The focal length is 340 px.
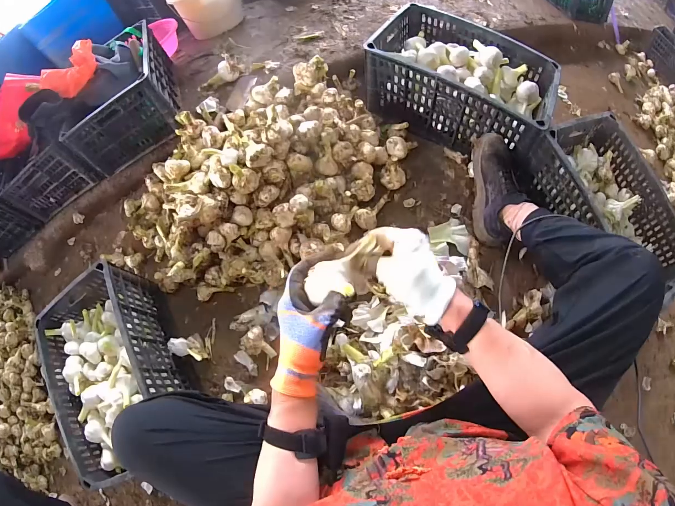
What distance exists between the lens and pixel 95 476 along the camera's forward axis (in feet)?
1.551

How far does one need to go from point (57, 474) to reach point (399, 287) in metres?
1.203

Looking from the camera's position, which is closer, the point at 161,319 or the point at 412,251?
the point at 412,251

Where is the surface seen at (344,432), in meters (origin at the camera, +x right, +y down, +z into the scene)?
(0.012, 0.222, 0.383)

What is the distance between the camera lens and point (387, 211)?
30.86 inches

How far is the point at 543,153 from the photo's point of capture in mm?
633

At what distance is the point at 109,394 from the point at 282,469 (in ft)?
1.430

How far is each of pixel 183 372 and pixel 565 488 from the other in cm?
74.8

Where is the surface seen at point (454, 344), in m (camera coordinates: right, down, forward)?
(0.136, 0.101, 0.363)

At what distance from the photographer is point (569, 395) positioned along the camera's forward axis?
0.947 ft

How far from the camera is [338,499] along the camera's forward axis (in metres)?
0.251

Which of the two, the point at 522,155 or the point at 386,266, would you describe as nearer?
the point at 386,266

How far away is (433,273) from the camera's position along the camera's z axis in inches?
14.36

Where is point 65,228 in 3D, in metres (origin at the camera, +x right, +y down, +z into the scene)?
(-0.856, -0.105, 0.822)

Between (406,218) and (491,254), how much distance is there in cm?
22.7

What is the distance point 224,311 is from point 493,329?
59.8cm

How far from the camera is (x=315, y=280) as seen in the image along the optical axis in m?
0.388

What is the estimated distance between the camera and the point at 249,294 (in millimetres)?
762

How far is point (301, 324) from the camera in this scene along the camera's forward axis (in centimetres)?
36.3

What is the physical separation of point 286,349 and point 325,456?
150 millimetres

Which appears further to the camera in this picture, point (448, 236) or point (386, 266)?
point (448, 236)
